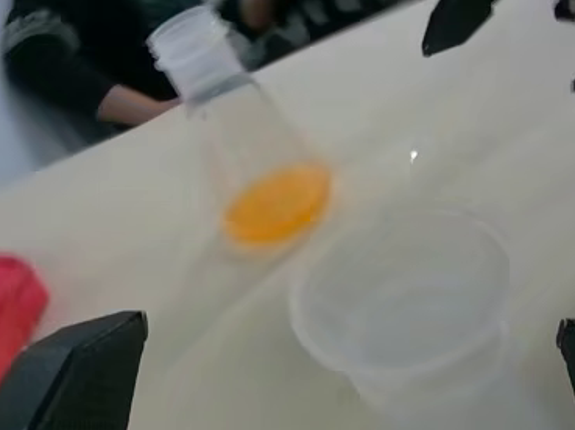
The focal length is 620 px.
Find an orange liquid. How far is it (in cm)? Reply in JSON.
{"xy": [284, 203], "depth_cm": 47.2}
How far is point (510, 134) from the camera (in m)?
0.447
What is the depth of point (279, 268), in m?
0.445
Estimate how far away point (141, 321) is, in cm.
10.0
